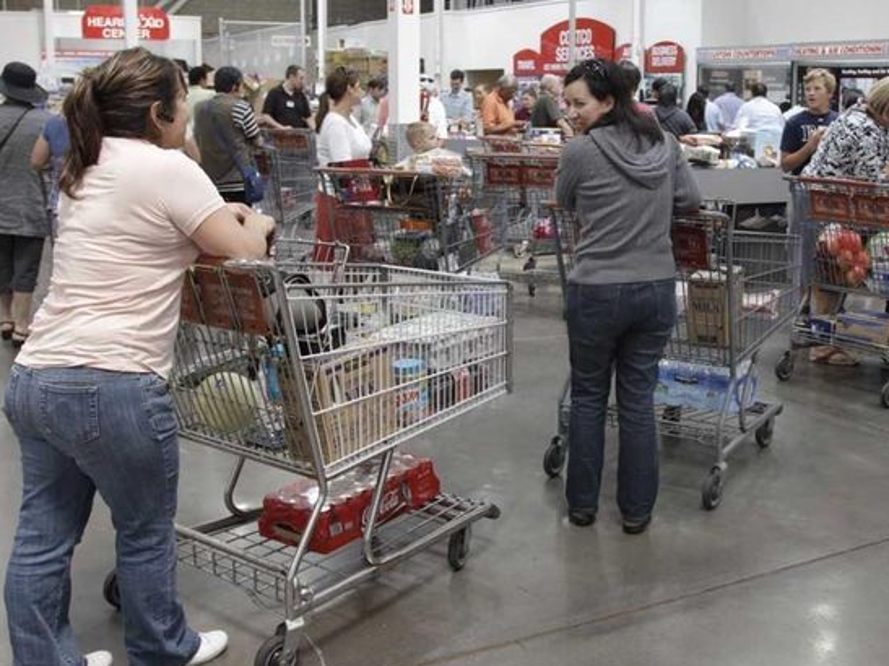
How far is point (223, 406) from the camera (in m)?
3.193
